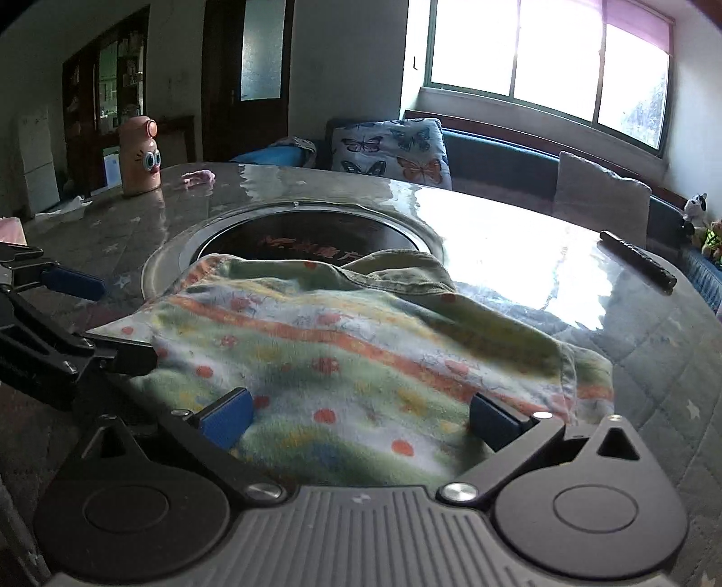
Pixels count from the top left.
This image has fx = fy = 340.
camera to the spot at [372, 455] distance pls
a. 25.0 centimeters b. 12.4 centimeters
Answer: b
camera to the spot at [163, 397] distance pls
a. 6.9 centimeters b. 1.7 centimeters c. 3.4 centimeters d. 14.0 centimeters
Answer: d
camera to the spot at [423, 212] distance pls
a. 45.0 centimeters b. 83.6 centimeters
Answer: a
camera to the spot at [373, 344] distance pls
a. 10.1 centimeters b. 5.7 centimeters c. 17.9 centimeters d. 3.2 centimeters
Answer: c
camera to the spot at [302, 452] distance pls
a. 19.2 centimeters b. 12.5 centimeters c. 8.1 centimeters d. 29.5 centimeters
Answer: b
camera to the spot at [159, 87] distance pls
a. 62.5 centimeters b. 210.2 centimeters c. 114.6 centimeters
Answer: b
